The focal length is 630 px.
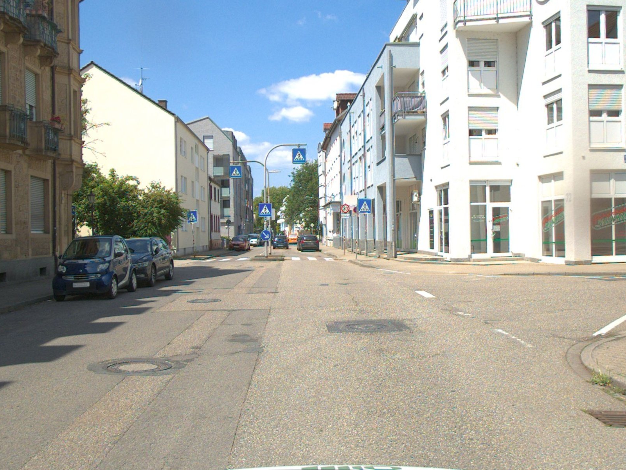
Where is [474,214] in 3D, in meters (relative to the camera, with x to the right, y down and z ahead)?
(7.08, -0.87, 27.63)

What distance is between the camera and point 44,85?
2201 cm

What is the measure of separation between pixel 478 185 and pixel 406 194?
29.5ft

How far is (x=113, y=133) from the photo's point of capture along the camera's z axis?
4521 centimetres

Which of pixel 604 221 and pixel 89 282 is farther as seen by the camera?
pixel 604 221

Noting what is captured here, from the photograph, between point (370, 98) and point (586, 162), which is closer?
point (586, 162)

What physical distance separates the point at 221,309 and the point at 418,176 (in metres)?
21.7

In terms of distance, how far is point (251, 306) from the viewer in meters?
13.2

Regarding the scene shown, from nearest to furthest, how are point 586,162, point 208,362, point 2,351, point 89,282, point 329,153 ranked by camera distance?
point 208,362, point 2,351, point 89,282, point 586,162, point 329,153

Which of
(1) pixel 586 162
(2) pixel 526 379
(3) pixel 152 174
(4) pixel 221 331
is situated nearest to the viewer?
(2) pixel 526 379

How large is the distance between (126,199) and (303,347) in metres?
35.6

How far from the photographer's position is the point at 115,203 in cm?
4141

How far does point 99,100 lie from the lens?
4517 centimetres

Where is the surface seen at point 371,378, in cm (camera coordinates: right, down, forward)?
(61, 142, 660)

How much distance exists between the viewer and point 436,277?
19.9m

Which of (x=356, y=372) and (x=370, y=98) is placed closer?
(x=356, y=372)

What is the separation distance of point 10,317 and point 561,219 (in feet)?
63.5

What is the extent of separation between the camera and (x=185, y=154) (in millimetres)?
50613

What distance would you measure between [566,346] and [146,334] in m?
6.14

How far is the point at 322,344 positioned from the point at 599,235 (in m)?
18.1

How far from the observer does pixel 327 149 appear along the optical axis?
7314 cm

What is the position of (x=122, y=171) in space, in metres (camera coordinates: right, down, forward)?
(-13.64, -4.33, 45.23)

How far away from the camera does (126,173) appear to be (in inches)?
1782
